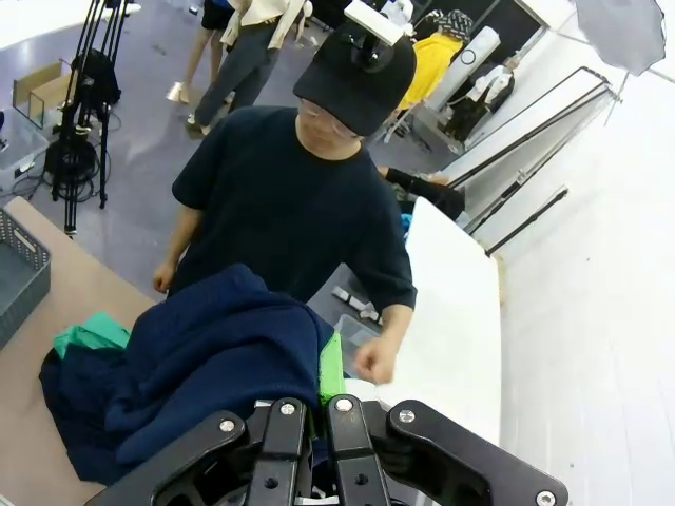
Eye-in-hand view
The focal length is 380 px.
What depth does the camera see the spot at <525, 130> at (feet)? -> about 10.6 feet
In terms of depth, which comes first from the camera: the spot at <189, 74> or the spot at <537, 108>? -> the spot at <189, 74>
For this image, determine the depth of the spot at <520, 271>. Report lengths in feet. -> about 8.3 feet
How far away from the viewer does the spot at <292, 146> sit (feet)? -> about 2.5 feet
